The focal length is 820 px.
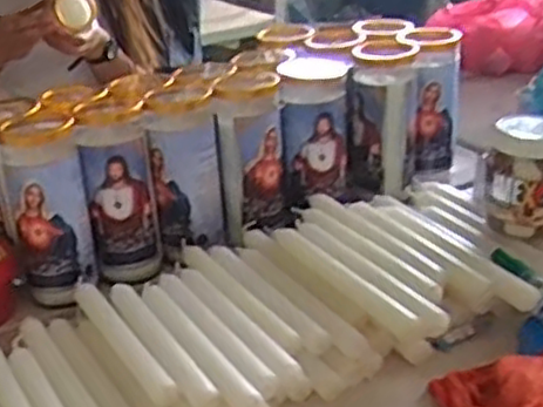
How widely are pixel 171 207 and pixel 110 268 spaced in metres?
0.09

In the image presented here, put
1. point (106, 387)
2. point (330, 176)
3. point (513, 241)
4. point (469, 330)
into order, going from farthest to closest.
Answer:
point (330, 176)
point (513, 241)
point (469, 330)
point (106, 387)

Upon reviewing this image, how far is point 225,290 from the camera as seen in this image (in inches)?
30.01

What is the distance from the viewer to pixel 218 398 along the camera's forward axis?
2.055 ft

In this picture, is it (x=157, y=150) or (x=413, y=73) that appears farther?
(x=413, y=73)

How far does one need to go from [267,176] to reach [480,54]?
0.81 m

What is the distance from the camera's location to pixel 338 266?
2.489 ft

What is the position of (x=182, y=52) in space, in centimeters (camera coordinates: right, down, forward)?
(-23.7, -40.1, 216.5)

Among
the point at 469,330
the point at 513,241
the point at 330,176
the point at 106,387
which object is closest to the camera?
the point at 106,387

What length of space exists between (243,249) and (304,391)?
0.21m

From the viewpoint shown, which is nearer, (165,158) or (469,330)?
(469,330)

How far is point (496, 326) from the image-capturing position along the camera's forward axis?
766 millimetres

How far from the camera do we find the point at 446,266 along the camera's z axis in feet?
2.45

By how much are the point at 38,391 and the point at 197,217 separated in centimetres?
27.9

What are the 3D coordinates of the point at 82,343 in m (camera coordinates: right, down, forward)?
(-0.165, 0.122, 0.705)

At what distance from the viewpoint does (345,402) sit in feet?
2.15

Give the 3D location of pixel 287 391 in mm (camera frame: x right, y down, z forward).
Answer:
(13, 149, 651)

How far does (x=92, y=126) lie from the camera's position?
0.80 meters

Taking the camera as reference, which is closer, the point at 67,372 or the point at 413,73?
the point at 67,372

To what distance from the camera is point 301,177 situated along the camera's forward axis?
3.042 feet

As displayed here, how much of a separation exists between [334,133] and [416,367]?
0.30 meters

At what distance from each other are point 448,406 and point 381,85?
1.430 feet

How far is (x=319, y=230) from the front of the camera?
0.83m
